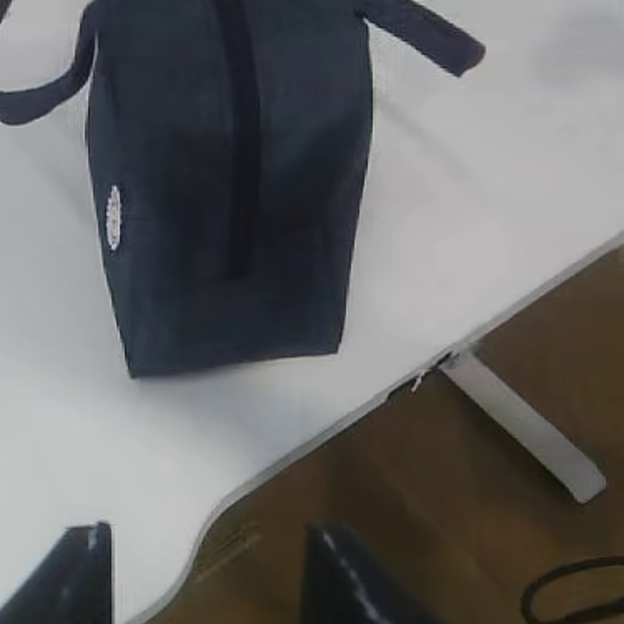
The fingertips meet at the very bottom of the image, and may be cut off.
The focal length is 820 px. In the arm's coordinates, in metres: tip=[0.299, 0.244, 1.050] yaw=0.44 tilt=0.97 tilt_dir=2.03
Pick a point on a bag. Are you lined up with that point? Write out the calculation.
Bag: at (228, 125)
Where the gripper would land if lowered vertically: below the image
Offset right in the image ≈ 0.006 m
Offset up in the image ≈ 0.247 m
Image right, in the arm's axes = (cos(yaw), sin(yaw)) = (cos(0.44), sin(0.44)) = (0.905, 0.426)
Image up, in the arm's axes = (-sin(yaw), cos(yaw)) = (-0.426, 0.905)
Move = offset right × image right + offset up × image up = 0.006 × (0.905, 0.426) + 0.247 × (-0.426, 0.905) = (-0.100, 0.226) m
Target = tip + move = (0.299, 0.244) + (-0.100, 0.226) = (0.199, 0.470) m
Distance to move = √((-0.100)² + 0.226²) = 0.247 m
Lined up (within 0.02 m)? 0.247 ≥ 0.02, so no
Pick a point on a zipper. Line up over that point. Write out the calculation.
Zipper: at (247, 197)
Where the gripper would land if lowered vertically: below the image
Offset right in the image ≈ 0.014 m
Offset up in the image ≈ 0.240 m
Image right, in the arm's axes = (cos(yaw), sin(yaw)) = (cos(0.44), sin(0.44)) = (0.905, 0.426)
Image up, in the arm's axes = (-sin(yaw), cos(yaw)) = (-0.426, 0.905)
Move = offset right × image right + offset up × image up = 0.014 × (0.905, 0.426) + 0.240 × (-0.426, 0.905) = (-0.090, 0.223) m
Target = tip + move = (0.299, 0.244) + (-0.090, 0.223) = (0.209, 0.467) m
Distance to move = √((-0.090)² + 0.223²) = 0.240 m
Lined up already (within 0.02 m)? 0.240 ≥ 0.02, so no
